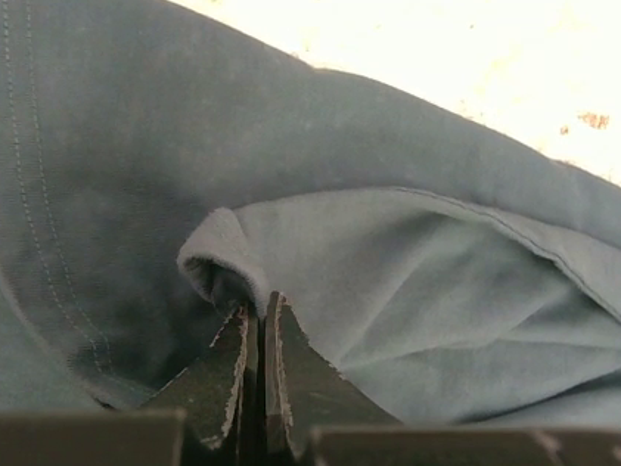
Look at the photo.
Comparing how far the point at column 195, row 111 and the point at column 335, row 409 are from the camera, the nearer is the point at column 335, row 409.
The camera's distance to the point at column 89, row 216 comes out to 16.1 centimeters.
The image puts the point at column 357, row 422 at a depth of 7.5 centimeters.
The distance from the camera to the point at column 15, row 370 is 15.5 centimeters.
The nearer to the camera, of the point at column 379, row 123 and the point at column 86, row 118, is the point at column 86, row 118.
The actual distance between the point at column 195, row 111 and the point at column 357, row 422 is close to 12.6 centimeters.
